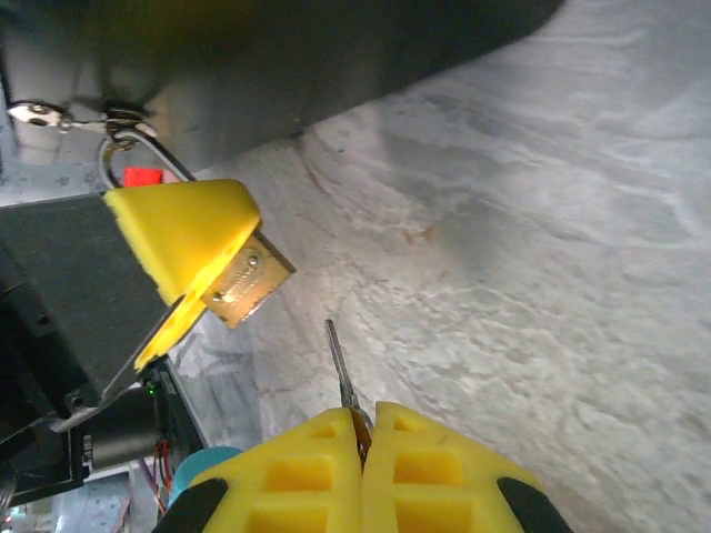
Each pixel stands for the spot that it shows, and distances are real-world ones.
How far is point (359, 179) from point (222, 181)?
43 mm

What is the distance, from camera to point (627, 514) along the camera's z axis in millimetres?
74

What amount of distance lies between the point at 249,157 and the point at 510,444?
0.176 metres

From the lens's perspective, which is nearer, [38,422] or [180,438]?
[38,422]

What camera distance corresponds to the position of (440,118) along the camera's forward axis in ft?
0.350

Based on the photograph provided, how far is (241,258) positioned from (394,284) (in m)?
0.051

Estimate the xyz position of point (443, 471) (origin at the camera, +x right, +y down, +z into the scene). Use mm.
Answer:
(14, 34, 71)

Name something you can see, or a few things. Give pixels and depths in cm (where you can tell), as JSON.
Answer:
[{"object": "brass padlock", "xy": [248, 284], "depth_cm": 14.0}, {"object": "key", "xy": [339, 361]}]

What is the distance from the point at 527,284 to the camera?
8.8 cm

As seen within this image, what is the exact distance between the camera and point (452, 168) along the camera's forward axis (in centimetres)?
10.4

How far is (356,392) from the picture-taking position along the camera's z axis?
143 millimetres

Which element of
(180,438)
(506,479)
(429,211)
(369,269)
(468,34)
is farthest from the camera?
(180,438)

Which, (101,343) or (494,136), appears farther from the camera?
(101,343)

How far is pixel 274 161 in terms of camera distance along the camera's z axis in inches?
7.46

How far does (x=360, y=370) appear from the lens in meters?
0.140

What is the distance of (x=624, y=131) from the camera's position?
2.82 inches

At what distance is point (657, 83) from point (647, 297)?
0.034m

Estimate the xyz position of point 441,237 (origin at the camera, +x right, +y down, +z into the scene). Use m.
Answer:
(0.021, -0.007, 0.108)
